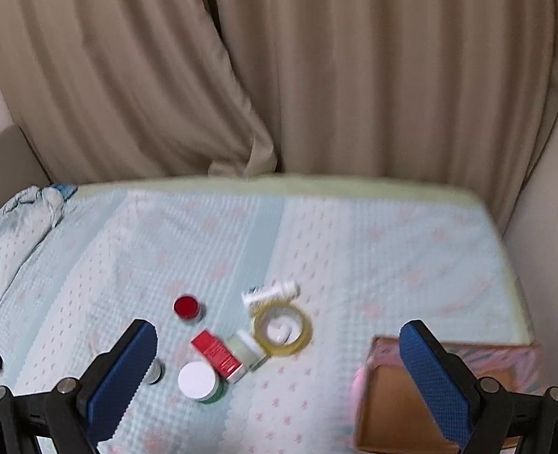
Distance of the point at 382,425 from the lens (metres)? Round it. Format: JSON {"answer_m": 0.37}
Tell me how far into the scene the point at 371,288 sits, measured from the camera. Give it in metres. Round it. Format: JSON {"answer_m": 0.56}
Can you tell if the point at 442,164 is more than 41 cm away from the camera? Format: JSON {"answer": true}
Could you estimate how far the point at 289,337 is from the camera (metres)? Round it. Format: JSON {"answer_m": 0.52}
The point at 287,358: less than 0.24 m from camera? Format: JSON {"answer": false}
